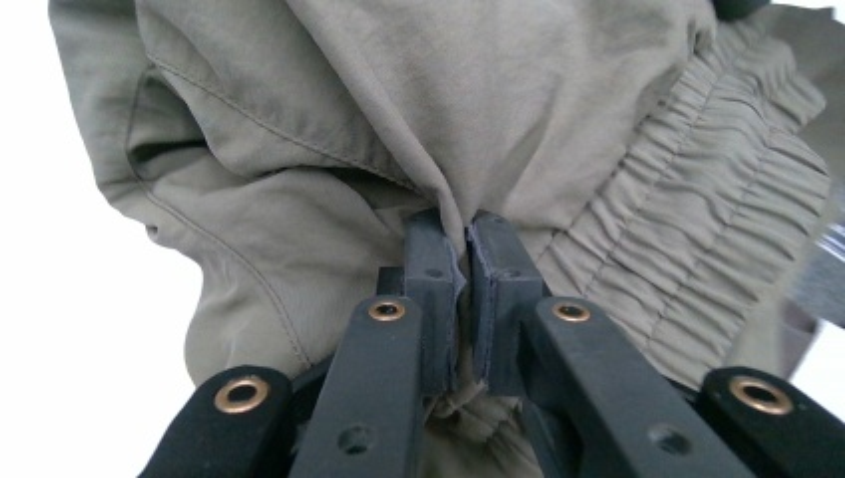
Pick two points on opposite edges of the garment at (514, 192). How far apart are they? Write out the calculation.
Actual size ≈ 25.4 cm
Endpoints: (104, 192), (826, 192)
Size in the image = 826 − 104 = 722 px
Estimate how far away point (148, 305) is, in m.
0.159
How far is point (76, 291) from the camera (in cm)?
15.7
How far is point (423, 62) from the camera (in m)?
0.093
